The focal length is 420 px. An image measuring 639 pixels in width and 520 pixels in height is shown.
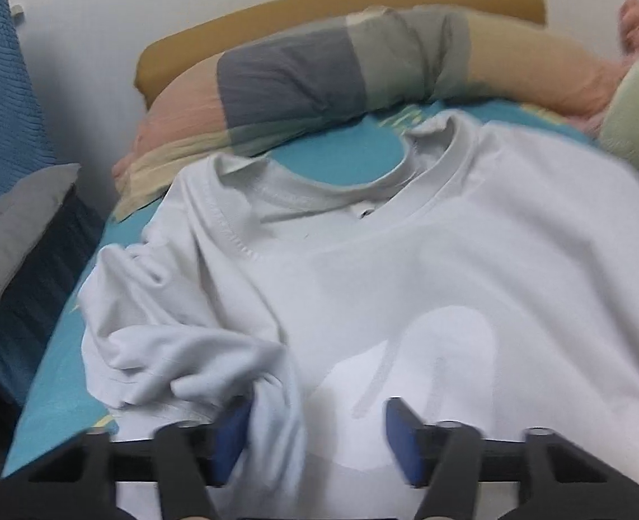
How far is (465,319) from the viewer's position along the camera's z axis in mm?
175

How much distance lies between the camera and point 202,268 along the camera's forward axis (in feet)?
0.755

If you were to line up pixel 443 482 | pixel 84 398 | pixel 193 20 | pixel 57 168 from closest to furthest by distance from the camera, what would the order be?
pixel 443 482, pixel 84 398, pixel 57 168, pixel 193 20

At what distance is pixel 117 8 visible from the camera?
0.726 meters

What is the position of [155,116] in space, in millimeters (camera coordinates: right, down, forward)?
(-193, -173, 451)

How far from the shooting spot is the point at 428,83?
45.0 centimetres

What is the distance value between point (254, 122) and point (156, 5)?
58.8 cm

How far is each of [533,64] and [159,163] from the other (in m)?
0.437

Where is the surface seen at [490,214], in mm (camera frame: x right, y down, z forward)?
(98, -28, 227)

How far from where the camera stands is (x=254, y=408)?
0.133 m

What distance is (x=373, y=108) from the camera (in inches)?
17.71

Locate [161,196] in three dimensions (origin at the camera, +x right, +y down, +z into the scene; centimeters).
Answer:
(-16.3, -6.8, 41.1)

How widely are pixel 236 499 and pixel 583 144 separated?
14.36 inches

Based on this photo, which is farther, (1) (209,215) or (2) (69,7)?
(2) (69,7)

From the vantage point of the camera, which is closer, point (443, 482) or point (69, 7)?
point (443, 482)

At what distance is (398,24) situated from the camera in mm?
431

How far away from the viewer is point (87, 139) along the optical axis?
0.889m

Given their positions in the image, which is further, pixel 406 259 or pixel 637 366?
pixel 406 259

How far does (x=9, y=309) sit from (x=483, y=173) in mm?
668

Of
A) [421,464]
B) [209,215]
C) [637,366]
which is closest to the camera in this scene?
[421,464]

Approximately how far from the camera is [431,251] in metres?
0.215

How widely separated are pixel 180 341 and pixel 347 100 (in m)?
0.372

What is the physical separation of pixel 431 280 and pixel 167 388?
130 mm
